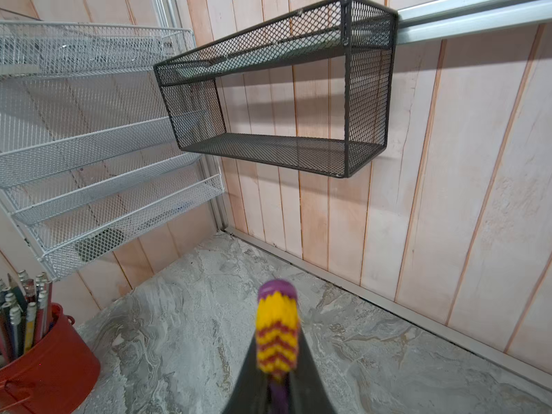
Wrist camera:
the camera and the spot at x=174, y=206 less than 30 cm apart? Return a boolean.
false
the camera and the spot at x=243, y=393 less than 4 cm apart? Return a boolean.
false
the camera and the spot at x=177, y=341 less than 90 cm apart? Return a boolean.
true
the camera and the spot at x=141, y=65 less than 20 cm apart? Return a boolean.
false
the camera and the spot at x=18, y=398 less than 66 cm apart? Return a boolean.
true
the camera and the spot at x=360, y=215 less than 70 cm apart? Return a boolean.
true
